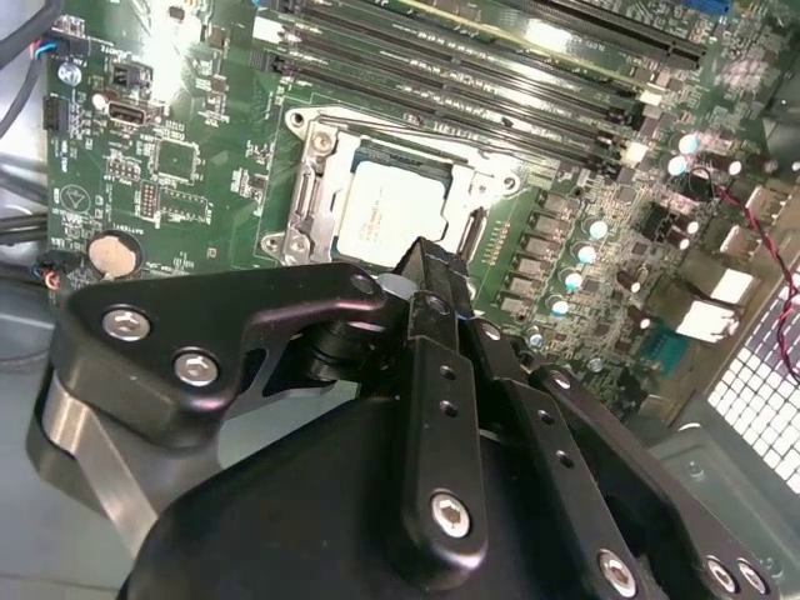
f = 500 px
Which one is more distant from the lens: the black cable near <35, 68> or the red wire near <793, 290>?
the red wire
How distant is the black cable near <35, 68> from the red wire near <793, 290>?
29.3 cm
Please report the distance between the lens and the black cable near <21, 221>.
22.8 cm
